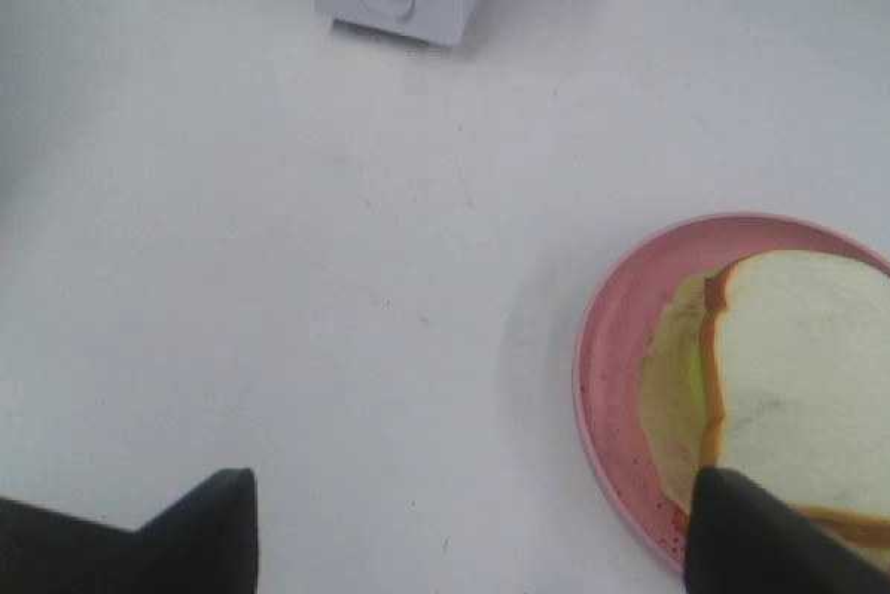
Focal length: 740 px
Is the round pink plate @ (636, 289) less than 10 centimetres from the gripper's fingertips? Write 1 for yes and 0 for no.
0
